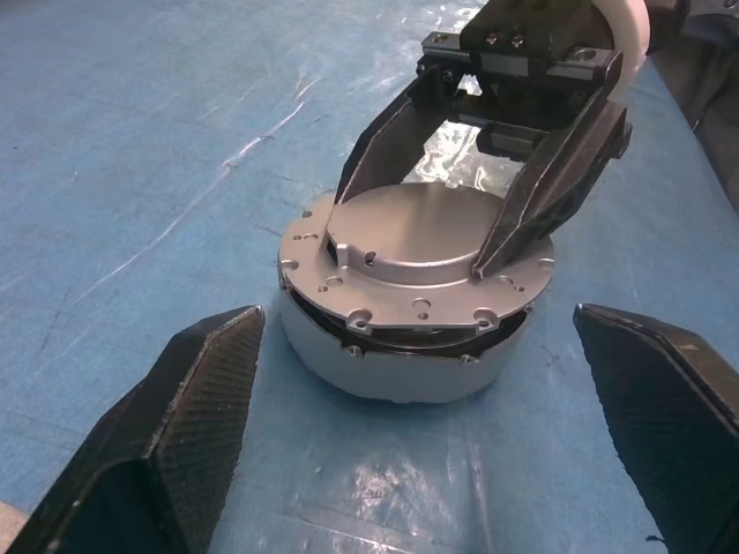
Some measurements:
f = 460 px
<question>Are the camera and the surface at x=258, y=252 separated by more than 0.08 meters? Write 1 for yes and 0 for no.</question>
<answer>1</answer>
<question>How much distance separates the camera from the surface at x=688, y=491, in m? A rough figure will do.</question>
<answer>0.07 meters</answer>
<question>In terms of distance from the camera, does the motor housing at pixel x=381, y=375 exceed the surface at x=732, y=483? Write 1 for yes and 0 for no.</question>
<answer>1</answer>
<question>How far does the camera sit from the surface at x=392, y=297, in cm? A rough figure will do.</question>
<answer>13 centimeters</answer>
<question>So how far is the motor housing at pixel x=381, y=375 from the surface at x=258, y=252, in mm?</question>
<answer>95 millimeters</answer>
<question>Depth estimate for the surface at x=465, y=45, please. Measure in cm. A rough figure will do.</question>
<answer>16 centimeters</answer>
